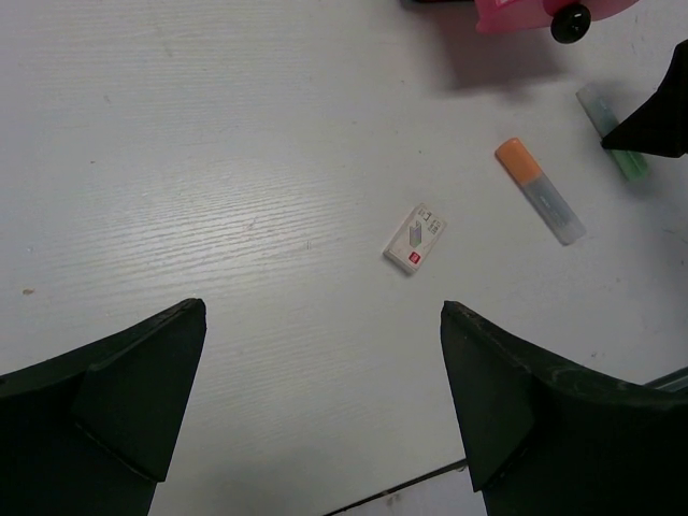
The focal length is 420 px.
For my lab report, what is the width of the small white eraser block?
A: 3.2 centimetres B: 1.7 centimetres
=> A
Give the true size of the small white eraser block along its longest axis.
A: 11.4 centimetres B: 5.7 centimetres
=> B
